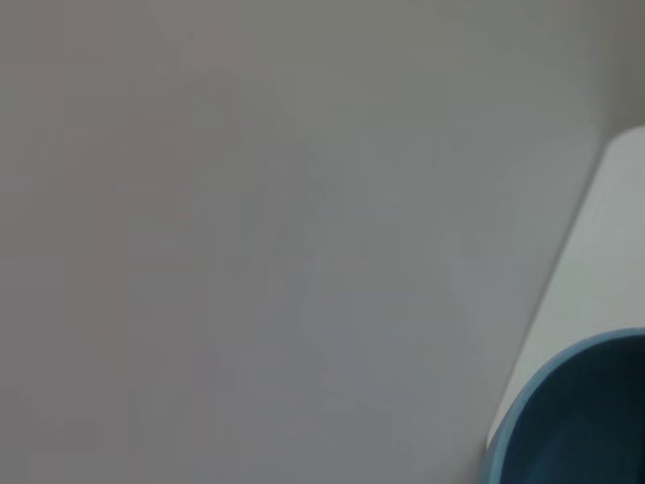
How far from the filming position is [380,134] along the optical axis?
0.39 metres

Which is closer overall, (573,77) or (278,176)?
(278,176)

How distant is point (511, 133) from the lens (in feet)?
1.67

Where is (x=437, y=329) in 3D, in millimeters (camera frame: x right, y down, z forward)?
(82, 57, 415)

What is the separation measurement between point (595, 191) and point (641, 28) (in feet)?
0.95

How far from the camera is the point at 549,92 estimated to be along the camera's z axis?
22.21 inches

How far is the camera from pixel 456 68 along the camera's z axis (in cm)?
45.1

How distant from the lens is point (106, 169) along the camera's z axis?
0.863 ft

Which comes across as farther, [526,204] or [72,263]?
[526,204]

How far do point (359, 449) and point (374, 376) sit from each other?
0.138ft

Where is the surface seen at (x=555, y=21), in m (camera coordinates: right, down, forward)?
(0.222, -0.206, 0.573)

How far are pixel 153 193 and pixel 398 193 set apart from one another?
0.574 ft

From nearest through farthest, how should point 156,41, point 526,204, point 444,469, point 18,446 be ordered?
point 18,446, point 156,41, point 444,469, point 526,204

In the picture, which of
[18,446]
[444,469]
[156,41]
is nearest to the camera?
[18,446]

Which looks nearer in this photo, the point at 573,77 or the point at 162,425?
the point at 162,425

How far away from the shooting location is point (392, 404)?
1.233ft

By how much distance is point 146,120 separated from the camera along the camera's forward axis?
10.92 inches

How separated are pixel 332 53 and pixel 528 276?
264 millimetres

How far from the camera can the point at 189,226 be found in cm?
28.7

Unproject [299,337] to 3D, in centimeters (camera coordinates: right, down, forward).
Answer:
(-0.9, 5.0, 32.8)

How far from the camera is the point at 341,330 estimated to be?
35.0cm

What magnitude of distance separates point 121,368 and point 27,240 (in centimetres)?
6.4

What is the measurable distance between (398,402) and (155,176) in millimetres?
205
